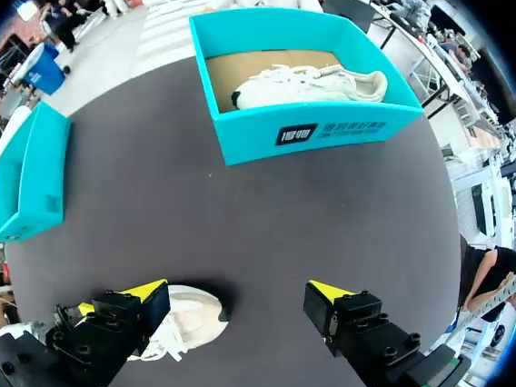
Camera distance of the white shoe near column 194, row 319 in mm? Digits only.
226
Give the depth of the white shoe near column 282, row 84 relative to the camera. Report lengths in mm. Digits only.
240
